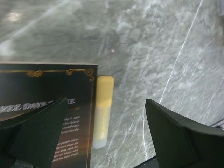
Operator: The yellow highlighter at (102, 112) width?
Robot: 0.023 m
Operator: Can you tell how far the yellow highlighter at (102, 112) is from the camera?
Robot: 0.194 m
